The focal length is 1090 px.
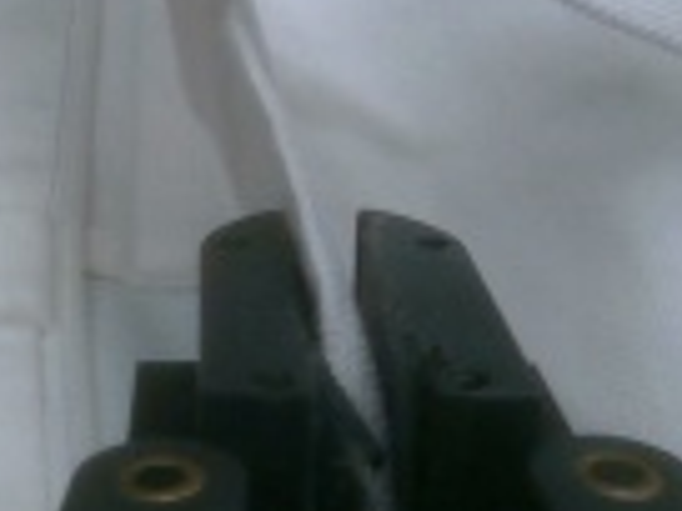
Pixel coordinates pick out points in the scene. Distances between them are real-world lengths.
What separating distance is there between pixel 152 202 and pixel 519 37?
2.94 inches

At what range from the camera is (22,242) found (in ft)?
0.62

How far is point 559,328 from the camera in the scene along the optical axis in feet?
0.63

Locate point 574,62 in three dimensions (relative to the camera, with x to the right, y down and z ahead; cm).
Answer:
(4.3, -3.6, 20.8)

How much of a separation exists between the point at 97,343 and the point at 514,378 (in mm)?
117

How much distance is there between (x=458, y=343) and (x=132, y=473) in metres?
0.03

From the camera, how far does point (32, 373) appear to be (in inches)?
6.99

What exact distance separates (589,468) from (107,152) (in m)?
0.14

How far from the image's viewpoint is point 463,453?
0.08 m

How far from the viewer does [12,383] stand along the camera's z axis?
0.579 ft

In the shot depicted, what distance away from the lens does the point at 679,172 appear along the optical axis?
20.8 cm

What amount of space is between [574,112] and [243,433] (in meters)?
0.14

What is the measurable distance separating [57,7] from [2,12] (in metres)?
0.01

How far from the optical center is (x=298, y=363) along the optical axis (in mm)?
84

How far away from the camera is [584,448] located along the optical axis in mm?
78

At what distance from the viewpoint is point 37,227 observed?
0.19 metres

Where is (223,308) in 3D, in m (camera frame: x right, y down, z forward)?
(-0.010, 0.004, 0.091)

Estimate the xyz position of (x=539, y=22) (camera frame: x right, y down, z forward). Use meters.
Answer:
(0.036, -0.044, 0.208)
